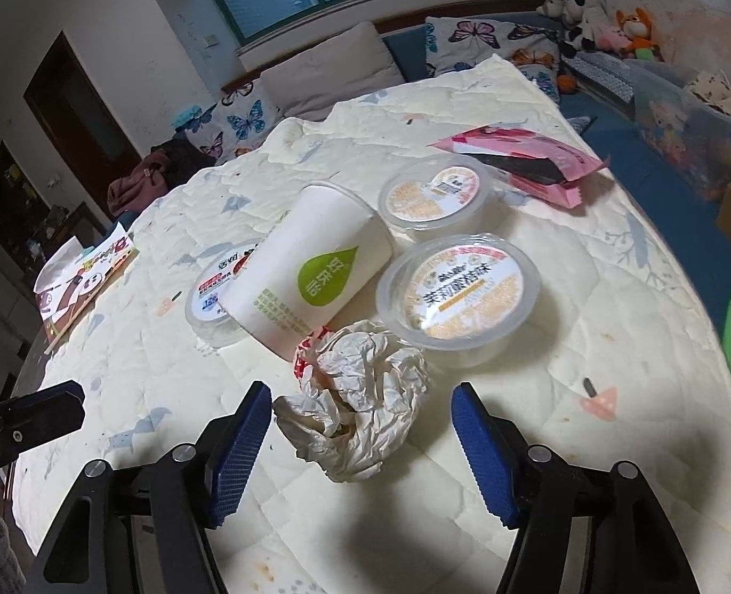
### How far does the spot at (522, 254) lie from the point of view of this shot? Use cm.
Estimated at 13.2 cm.

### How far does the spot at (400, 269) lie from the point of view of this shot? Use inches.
Roughly 6.1 in from the viewpoint.

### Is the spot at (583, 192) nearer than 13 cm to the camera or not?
no

